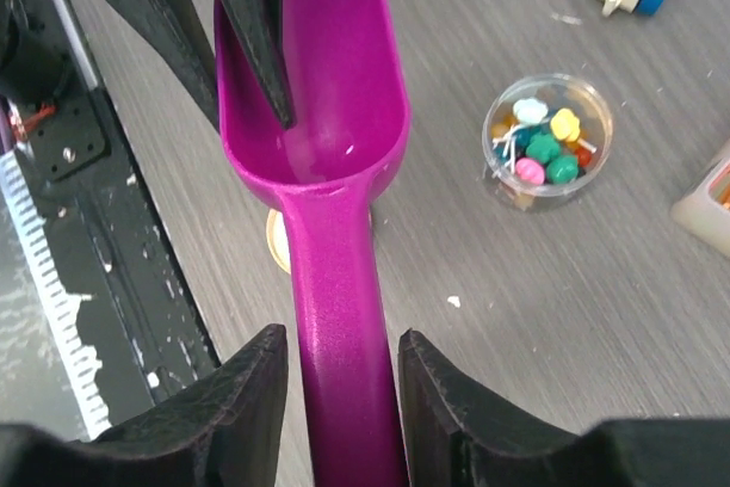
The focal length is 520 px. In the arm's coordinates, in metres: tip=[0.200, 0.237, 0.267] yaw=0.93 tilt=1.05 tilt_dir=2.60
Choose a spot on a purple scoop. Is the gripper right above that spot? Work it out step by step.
Purple scoop: at (317, 167)
Spot straight below the gripper: (340, 341)
Gap right in the picture ≈ -0.012 m
Gap up in the picture ≈ 0.062 m
Picture right, in the arm's axes = (cos(yaw), sin(yaw)) = (cos(0.93), sin(0.93)) = (0.598, 0.802)
Picture up, in the arm's axes = (-sin(yaw), cos(yaw)) = (-0.802, 0.598)
Move = gap right × picture right + gap up × picture up = -0.012 × (0.598, 0.802) + 0.062 × (-0.802, 0.598) = (-0.057, 0.027) m
New position = tip + move = (0.200, 0.237) + (-0.057, 0.027) = (0.143, 0.264) m
Distance to move = √((-0.057)² + 0.027²) = 0.063 m
Lined up (within 0.02 m)? 0.063 ≥ 0.02, so no
